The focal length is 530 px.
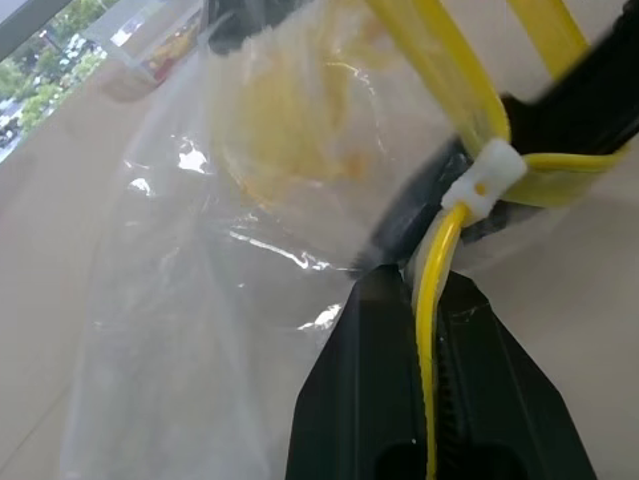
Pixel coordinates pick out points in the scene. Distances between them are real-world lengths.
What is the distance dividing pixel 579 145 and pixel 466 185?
20 mm

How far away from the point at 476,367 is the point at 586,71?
0.052 metres

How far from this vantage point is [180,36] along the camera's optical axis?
1.315ft

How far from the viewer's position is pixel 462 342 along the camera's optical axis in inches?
2.60

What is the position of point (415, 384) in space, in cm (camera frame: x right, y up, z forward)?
(1.2, -1.8, 6.3)

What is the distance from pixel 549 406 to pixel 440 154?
0.044 m

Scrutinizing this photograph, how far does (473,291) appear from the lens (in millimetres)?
74

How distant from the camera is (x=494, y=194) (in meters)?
0.079

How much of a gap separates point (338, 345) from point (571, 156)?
0.156 ft

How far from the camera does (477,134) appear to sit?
0.267ft

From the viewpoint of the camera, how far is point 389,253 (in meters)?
0.100

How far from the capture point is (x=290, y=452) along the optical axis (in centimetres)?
6.1

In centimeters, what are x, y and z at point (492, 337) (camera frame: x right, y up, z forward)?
(2.3, -1.3, 6.8)

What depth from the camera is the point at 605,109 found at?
3.14 inches

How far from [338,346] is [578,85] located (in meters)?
0.057

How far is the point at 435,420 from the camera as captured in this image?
66mm

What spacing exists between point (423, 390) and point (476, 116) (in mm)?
44

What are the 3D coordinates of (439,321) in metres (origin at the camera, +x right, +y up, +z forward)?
(0.016, -0.011, 0.070)
